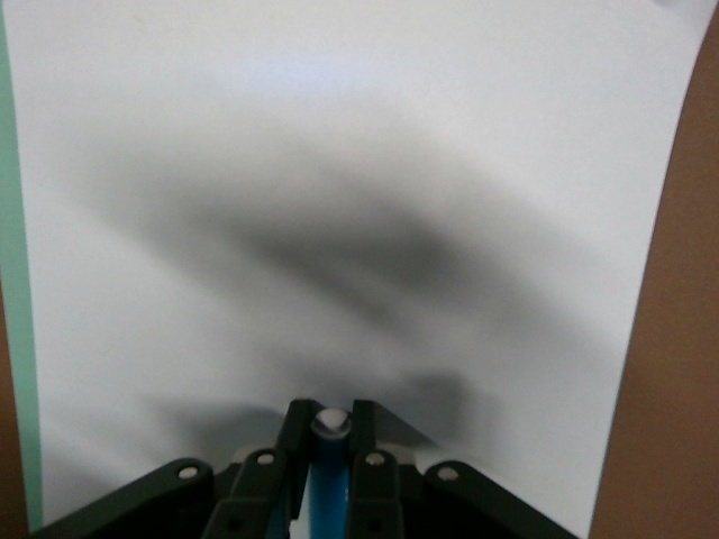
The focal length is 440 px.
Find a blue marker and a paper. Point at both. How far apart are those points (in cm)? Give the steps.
Blue marker: pixel (330, 477), depth ≈ 14.2 cm
Paper: pixel (337, 170), depth ≈ 14.0 cm
Offset in the image plane ≈ 10.0 cm
Depth offset = 14.2 − 14.0 = 0.2 cm
Distance = √(offset in the image plane² + depth offset²) = √(10.0² + 0.2²) = 10.0 cm
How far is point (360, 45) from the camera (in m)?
0.13
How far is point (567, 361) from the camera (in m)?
0.15
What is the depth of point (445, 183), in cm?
13.9
